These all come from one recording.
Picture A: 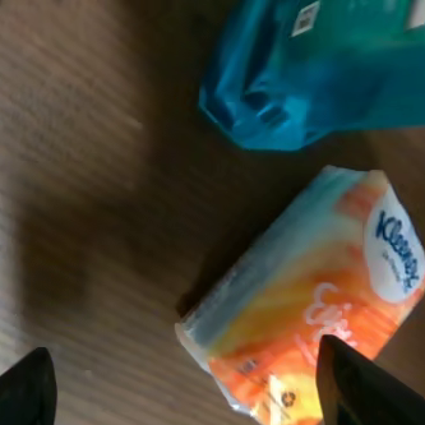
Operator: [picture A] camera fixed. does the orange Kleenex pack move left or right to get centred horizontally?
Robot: Left.
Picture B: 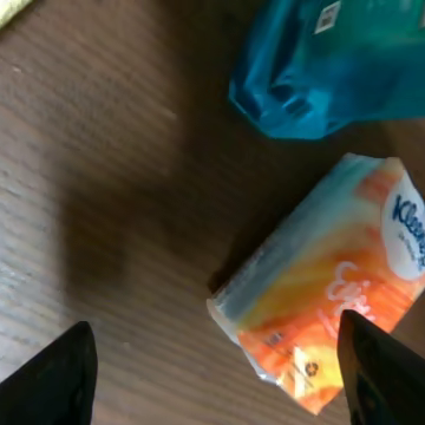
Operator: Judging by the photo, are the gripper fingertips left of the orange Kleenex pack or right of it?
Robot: Left.
